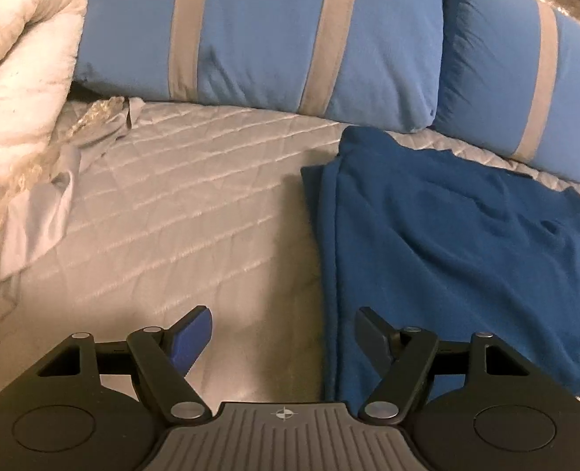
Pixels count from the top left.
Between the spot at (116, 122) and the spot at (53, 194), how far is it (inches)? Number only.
6.0
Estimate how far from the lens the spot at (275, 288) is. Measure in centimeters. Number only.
24.4
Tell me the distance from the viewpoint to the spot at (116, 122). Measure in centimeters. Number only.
36.8
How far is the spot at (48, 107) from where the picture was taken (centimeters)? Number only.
29.9
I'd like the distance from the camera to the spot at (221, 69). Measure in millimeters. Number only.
396
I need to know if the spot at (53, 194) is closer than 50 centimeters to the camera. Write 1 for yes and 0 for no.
1
